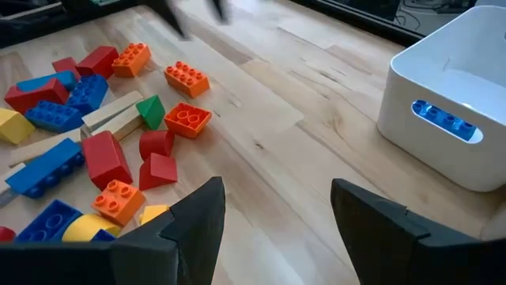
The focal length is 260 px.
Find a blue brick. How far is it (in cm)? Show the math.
Position in the image: (37, 177)
Opposite edges: (38, 157), (57, 183)
Size in the image = sqrt((57 - 38)^2 + (183 - 157)^2) = 32 px
True size ≈ 3.0 cm
Distance = focal length * true size / size in the image = 260 * 3.0 / 32 = 24.4 cm
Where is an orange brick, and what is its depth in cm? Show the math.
Position in the image: (120, 200)
Opposite edges: (104, 189), (134, 214)
Size in the image = sqrt((134 - 104)^2 + (214 - 189)^2) = 39 px
True size ≈ 3.6 cm
Distance = focal length * true size / size in the image = 260 * 3.6 / 39 = 24.0 cm
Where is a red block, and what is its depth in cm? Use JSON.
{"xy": [106, 161], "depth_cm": 25.3}
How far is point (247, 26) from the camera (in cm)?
48.6
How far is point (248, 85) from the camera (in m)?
0.367
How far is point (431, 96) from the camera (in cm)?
21.2
